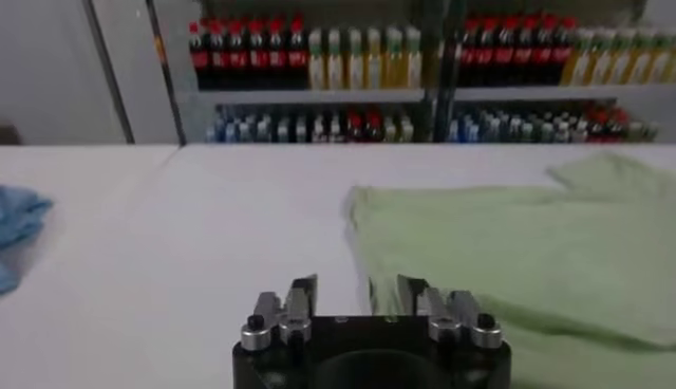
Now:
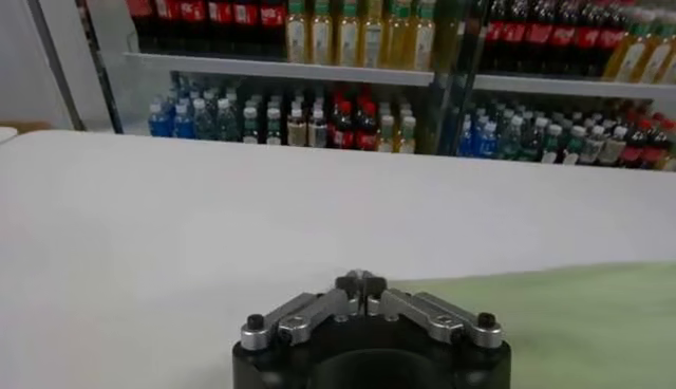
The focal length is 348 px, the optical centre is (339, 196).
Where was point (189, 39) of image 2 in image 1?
[236, 79]
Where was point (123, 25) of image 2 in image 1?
[188, 73]
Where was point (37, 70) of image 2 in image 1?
[105, 111]
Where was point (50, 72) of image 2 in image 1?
[115, 112]
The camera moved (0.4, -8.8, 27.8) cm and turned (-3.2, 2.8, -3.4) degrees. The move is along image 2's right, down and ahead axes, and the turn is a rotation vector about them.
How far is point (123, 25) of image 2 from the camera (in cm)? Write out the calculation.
Same point in image 1: (188, 73)
Lens distortion: small
Without the rotation = (188, 73) rotated by (3.2, -2.8, 3.4) degrees = (172, 38)
Parallax in x = 172 − 123 = 49 px
Pixels from centre = 172 − 339 = -167 px
Depth = (focal length × move right − pixels from centre × move ahead) ÷ parallax = (348 × 0.4 − (-167) × 27.8) ÷ 49 = (139.2 − (-4642.6)) ÷ 49 = 4781.8 ÷ 49 = 97.6 cm
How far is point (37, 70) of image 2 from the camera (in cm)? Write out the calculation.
Same point in image 1: (105, 111)
Lens distortion: small
Without the rotation = (105, 111) rotated by (3.2, -2.8, 3.4) degrees = (82, 72)
Parallax in x = 82 − 37 = 45 px
Pixels from centre = 82 − 339 = -257 px
Depth = (focal length × move right − pixels from centre × move ahead) ÷ parallax = (348 × 0.4 − (-257) × 27.8) ÷ 45 = (139.2 − (-7144.6)) ÷ 45 = 7283.8 ÷ 45 = 161.9 cm
